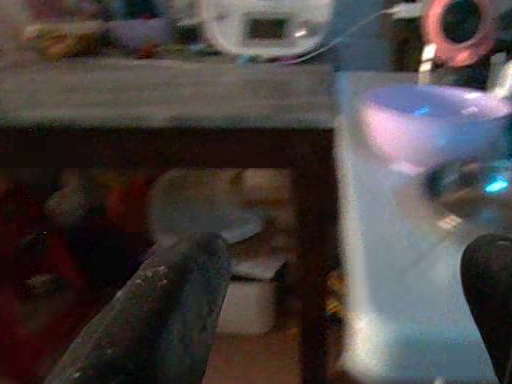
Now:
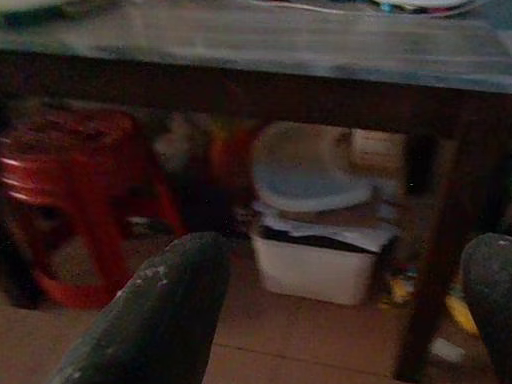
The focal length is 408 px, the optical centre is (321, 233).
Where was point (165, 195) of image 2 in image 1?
[59, 250]
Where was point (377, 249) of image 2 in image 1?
[273, 276]
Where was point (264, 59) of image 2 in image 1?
[120, 111]
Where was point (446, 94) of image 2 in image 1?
[282, 127]
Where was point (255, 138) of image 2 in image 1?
[151, 186]
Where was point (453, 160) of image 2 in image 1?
[301, 182]
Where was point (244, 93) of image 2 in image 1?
[107, 142]
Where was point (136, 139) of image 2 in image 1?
[20, 197]
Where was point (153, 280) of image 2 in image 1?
on the gripper
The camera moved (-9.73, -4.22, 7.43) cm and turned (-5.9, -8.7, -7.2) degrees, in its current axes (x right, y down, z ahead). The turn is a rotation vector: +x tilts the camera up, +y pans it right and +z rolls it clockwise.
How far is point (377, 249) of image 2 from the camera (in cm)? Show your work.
Match in image 1: (273, 276)
Lens distortion: small
With the camera's turn undone = (273, 276) rotated by (5.9, 8.7, 7.2) degrees = (333, 231)
Disparity in x = 333 − 377 = -44 px
Pixels from centre = 333 − 321 = 12 px
Depth = (focal length × move right − pixels from centre × move ahead) ÷ disparity = (408 × (-9.73) − 12 × 7.43) ÷ (-44) = (-3969.84 − 89.16) ÷ (-44) = -4059 ÷ (-44) = 92.2 cm
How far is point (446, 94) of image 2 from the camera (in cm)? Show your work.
Match in image 1: (282, 127)
Lens distortion: small
With the camera's turn undone = (282, 127) rotated by (5.9, 8.7, 7.2) degrees = (360, 81)
Disparity in x = 360 − 446 = -86 px
Pixels from centre = 360 − 321 = 39 px
Depth = (focal length × move right − pixels from centre × move ahead) ÷ disparity = (408 × (-9.73) − 39 × 7.43) ÷ (-86) = (-3969.84 − 289.77) ÷ (-86) = -4259.61 ÷ (-86) = 49.5 cm
